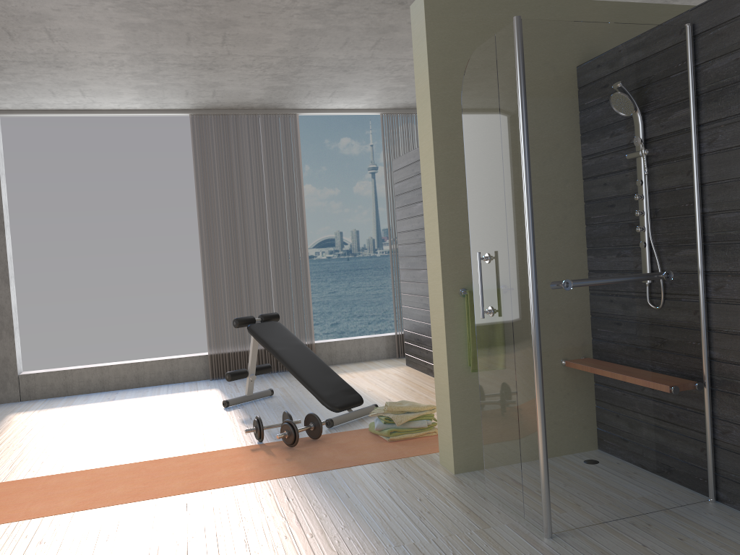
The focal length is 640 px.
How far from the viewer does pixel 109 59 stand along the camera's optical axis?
477 cm

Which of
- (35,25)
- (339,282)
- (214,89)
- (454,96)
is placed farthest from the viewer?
(339,282)

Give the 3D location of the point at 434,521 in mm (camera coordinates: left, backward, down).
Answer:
(-284, -2811, 1070)

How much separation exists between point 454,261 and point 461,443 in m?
0.96

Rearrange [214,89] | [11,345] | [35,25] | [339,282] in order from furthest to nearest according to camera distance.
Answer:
[339,282]
[11,345]
[214,89]
[35,25]

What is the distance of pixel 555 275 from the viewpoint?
2561 mm

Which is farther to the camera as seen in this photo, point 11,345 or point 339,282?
point 339,282

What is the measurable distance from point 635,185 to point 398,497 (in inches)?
70.9

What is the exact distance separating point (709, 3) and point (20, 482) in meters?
4.29

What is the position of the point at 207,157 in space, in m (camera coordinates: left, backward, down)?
(1.67, -6.59, -1.23)

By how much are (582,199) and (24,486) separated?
3373 mm

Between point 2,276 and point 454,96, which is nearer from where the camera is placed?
point 454,96

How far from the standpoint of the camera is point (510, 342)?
8.97 ft

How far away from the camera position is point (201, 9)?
13.0ft

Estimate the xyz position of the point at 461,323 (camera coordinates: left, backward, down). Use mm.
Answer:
(-481, -3373, 242)

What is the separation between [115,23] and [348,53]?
1.74 metres

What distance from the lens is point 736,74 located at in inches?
100

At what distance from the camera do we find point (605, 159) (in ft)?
8.60

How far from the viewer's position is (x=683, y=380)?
2746 mm

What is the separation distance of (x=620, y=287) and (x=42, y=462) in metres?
3.64

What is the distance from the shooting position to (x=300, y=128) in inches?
1471

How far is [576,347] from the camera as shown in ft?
8.51

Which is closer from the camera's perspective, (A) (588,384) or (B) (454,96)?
(A) (588,384)
